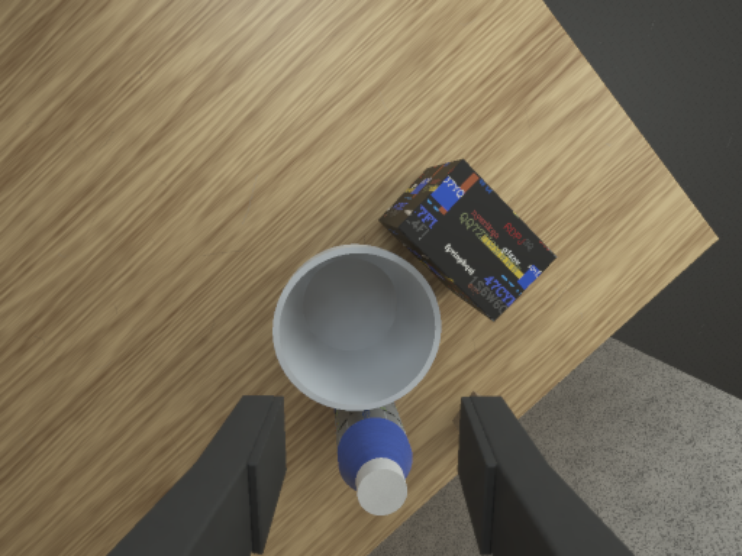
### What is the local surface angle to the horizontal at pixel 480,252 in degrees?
0 deg

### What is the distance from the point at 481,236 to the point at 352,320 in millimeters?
141 mm

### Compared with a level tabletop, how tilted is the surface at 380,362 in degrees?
77 deg

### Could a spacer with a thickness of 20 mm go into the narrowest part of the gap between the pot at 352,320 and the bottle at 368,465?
nope

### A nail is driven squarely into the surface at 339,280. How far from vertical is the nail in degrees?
0 deg

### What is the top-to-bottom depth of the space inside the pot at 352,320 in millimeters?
77 mm

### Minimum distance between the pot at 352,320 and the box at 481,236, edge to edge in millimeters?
9 mm

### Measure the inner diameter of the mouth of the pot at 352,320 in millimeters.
100 mm

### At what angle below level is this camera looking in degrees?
79 deg

